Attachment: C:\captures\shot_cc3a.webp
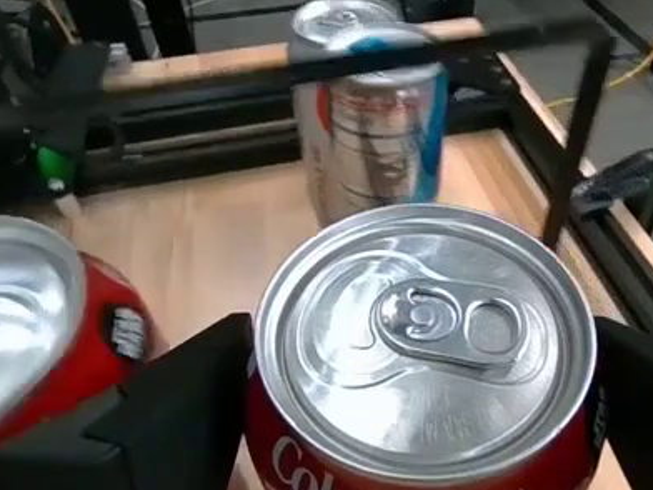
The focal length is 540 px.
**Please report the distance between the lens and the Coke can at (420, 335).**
Looks like 8.7 cm.

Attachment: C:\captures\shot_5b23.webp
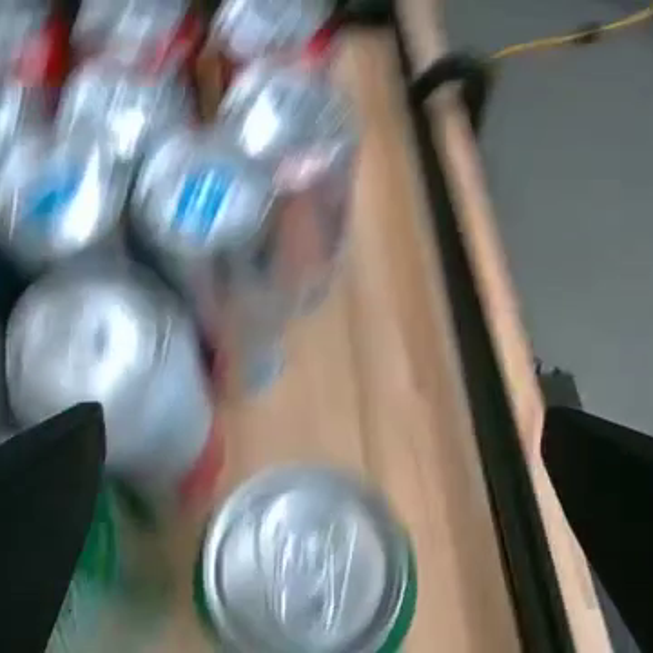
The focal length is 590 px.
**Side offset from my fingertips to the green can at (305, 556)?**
I'd say 0.5 cm to the left.

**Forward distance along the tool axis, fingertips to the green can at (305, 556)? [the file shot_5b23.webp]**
That'd be 3.0 cm.

